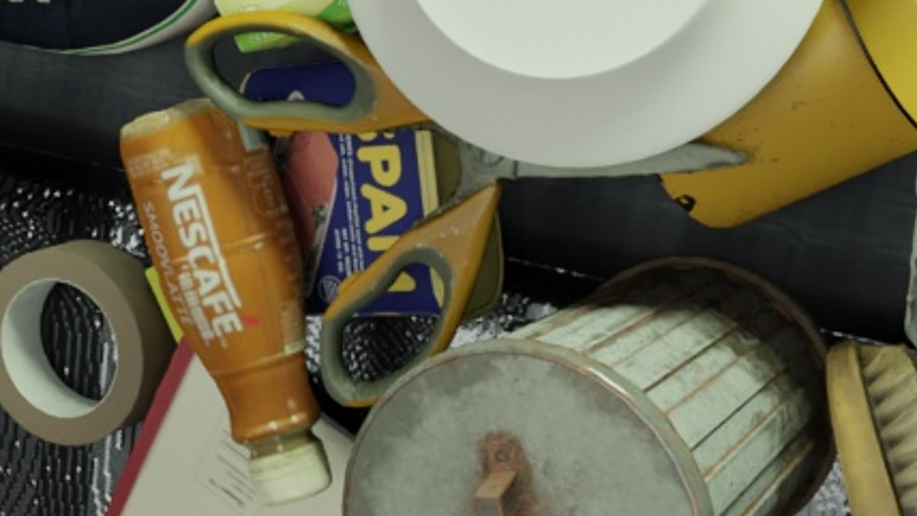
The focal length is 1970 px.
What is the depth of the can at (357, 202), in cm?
83.3
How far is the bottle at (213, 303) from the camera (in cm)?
80.3
